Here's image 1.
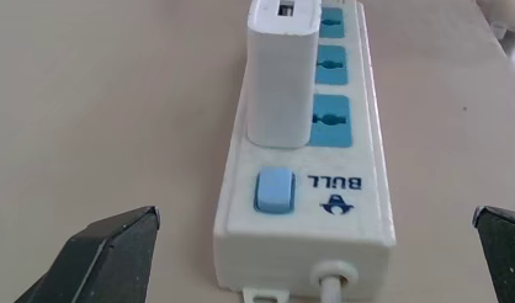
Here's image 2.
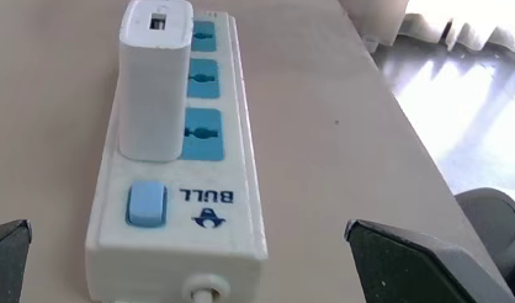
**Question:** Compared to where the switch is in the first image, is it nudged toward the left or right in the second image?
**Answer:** Left.

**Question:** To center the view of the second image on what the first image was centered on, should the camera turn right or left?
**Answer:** Left.

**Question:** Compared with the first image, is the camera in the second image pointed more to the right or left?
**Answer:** Right.

